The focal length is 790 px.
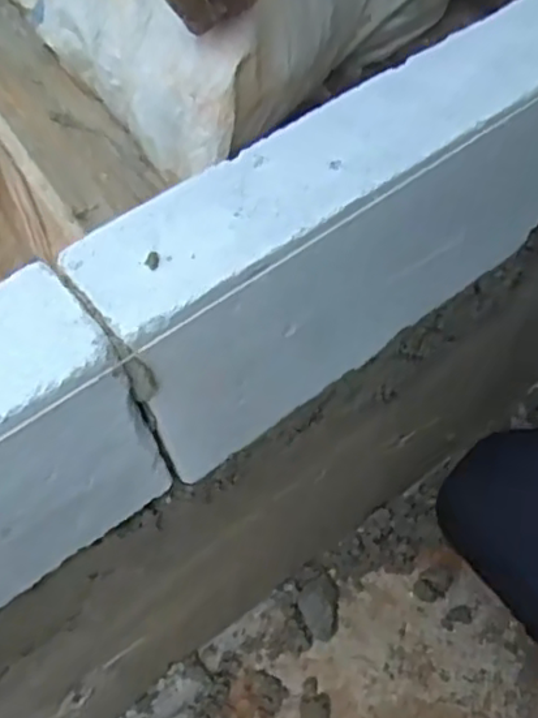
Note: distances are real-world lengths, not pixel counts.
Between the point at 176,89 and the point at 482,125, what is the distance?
40.4 centimetres

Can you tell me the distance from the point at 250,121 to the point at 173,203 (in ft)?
1.414

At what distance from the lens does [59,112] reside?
76.7cm

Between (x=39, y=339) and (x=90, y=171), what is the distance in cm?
39.9

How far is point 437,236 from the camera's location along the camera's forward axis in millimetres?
491

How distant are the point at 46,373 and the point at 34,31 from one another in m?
0.603

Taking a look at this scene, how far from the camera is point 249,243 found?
408mm

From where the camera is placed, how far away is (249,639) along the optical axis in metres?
0.651

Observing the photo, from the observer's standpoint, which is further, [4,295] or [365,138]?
[365,138]

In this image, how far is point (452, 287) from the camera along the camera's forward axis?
55.0 cm

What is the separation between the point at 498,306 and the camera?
0.604 m

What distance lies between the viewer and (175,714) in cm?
62.3

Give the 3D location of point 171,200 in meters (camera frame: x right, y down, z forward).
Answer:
(-0.051, -0.086, 0.430)

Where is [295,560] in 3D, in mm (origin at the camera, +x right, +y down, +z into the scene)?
(25, 184, 720)

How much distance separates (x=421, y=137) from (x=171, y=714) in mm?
470

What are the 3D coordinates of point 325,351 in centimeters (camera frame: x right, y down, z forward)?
(3.7, -0.5, 49.9)

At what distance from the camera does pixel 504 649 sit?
64.6cm

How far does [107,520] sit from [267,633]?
245mm

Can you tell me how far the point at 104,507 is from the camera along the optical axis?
457mm
